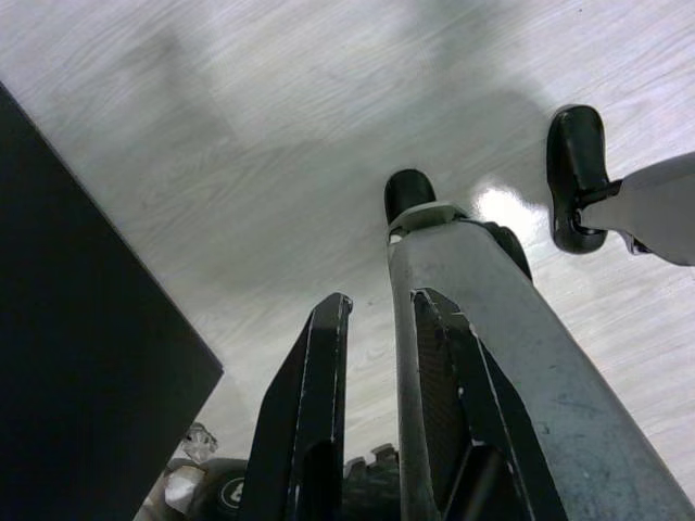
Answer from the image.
(1) Which has the larger distance to the camera, the spot at (217, 478) or the spot at (54, 130)?
Solution: spot at (217, 478)
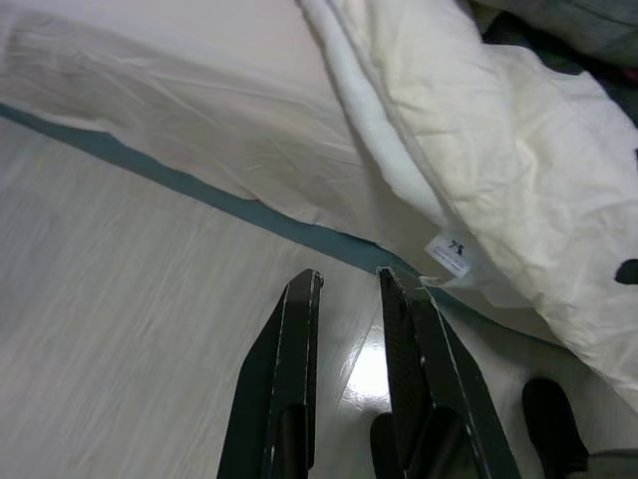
(2) Which has the larger distance to the camera, the spot at (425, 101) or the spot at (41, 413)?
Solution: spot at (41, 413)
